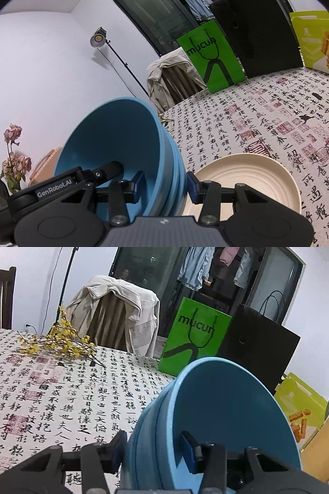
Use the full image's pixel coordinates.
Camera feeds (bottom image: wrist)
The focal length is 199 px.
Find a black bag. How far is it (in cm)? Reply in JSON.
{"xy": [260, 348], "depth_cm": 62.6}
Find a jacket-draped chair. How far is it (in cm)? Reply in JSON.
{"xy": [115, 316], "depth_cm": 128.5}
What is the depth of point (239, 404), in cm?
17.9
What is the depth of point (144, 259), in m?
1.80
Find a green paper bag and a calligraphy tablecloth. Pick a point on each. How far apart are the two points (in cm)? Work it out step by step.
Green paper bag: at (194, 340), depth: about 66.3 cm
Calligraphy tablecloth: at (24, 400), depth: about 35.5 cm
Difference in the image plane: about 45.4 cm
Depth difference = 66.3 - 35.5 = 30.8 cm
Straight-line distance = sqrt(difference in the image plane^2 + depth difference^2) = sqrt(45.4^2 + 30.8^2) = 54.9 cm
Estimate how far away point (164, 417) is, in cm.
9.5
